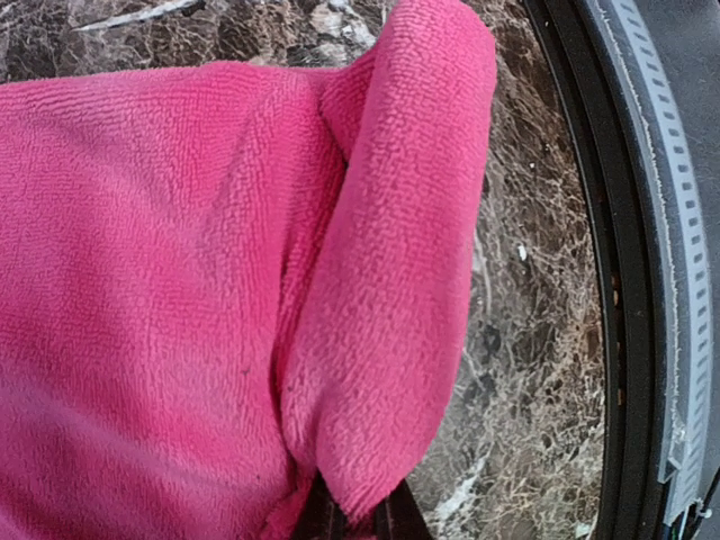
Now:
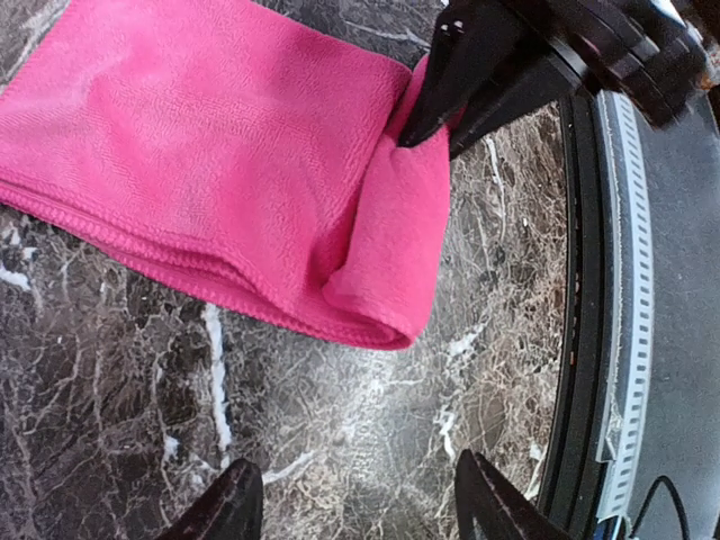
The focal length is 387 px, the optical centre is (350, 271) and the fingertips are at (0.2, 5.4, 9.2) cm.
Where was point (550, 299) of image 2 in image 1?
[582, 352]
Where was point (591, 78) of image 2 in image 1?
out of view
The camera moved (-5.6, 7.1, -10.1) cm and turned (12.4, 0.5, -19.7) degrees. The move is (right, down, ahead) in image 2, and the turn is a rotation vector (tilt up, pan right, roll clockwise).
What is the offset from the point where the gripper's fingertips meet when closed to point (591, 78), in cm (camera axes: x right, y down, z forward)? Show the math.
Match in image 1: out of view, so can't triangulate
Estimated depth ≈ 13.6 cm
Right of the camera ≈ 10.9 cm
Down from the camera ≈ -8.7 cm
From the fingertips = (right, down, depth) - fingertips = (10.9, -8.7, 13.6) - (0.2, 5.4, 9.2) = (10.7, -14.1, 4.4) cm
Between the fingers? no
